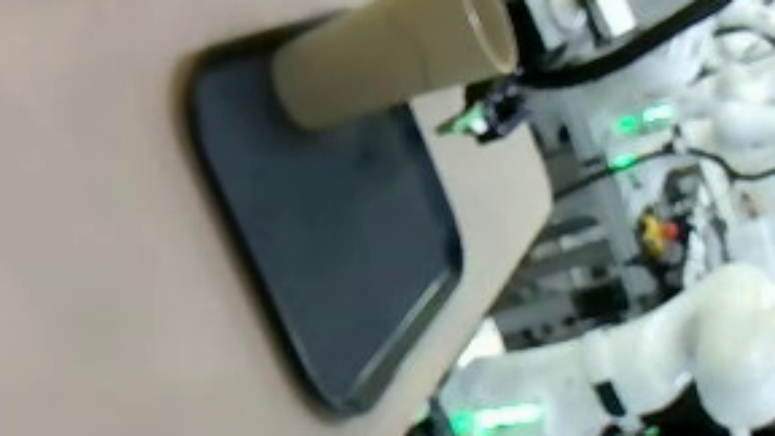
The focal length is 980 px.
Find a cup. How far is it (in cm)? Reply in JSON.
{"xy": [439, 30], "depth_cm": 62.2}
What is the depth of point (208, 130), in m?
0.59
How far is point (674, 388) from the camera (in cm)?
112.6
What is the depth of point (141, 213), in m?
0.51
